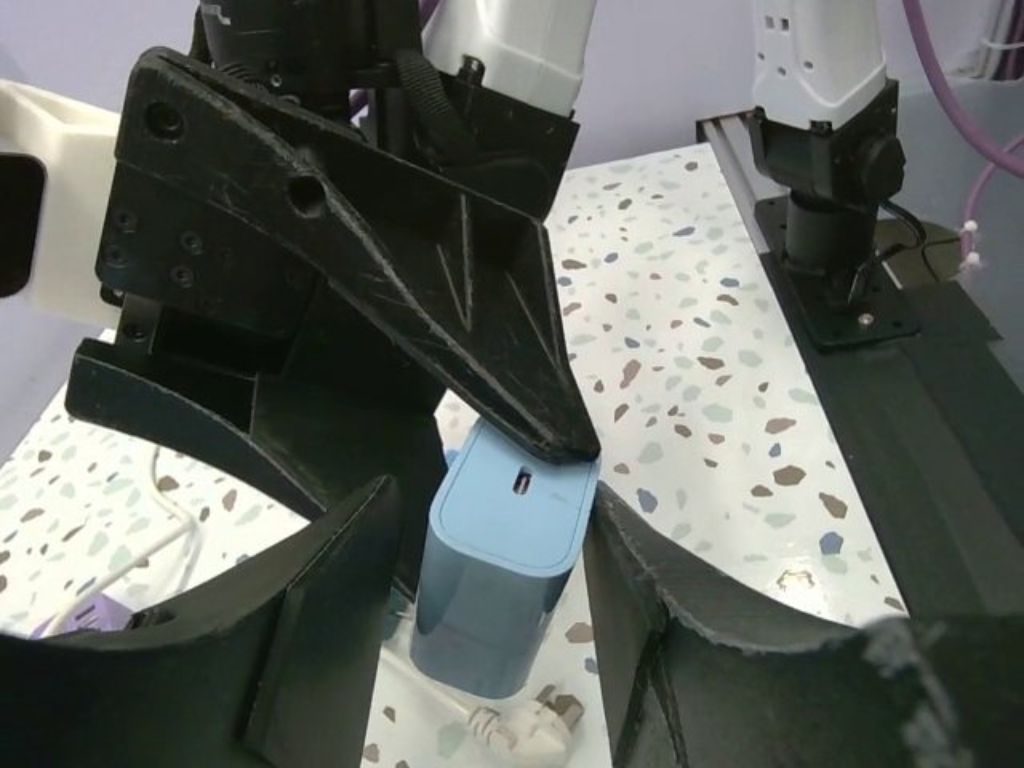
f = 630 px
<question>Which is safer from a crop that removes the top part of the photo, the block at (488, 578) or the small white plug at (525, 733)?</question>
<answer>the small white plug</answer>
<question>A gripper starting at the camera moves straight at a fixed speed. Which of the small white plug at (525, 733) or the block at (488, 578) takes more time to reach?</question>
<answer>the small white plug</answer>
